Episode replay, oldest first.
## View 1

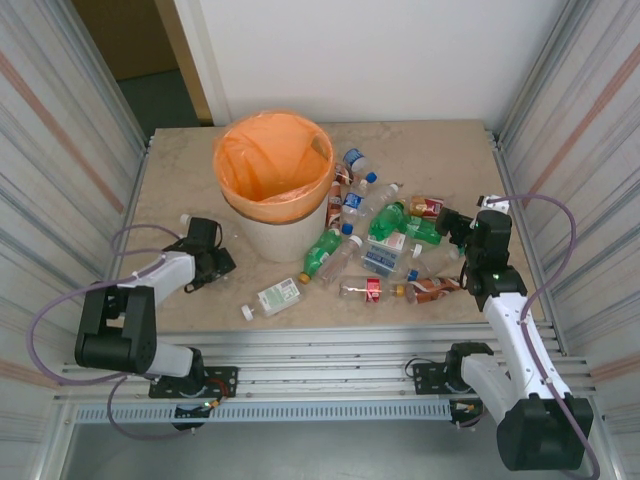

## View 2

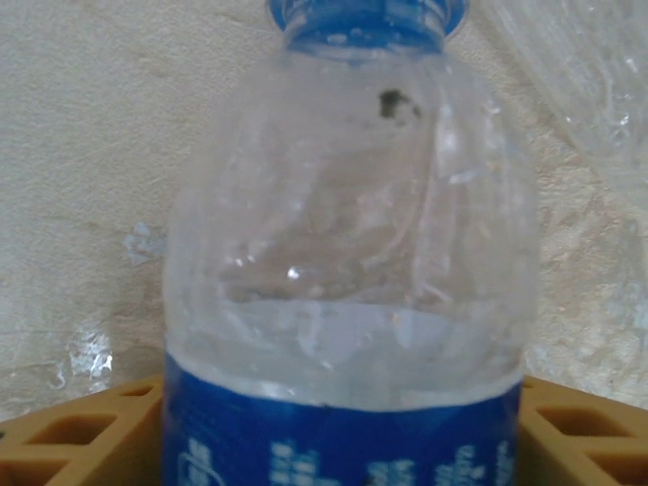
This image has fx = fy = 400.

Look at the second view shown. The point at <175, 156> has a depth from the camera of 8.8 cm.
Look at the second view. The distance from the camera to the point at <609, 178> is 9.8 cm.
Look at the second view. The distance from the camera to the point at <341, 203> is 8.7 cm.
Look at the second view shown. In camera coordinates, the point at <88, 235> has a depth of 8.7 cm.
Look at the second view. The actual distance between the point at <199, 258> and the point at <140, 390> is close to 2.9 cm.
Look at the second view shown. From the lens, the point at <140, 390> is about 8.1 cm away.
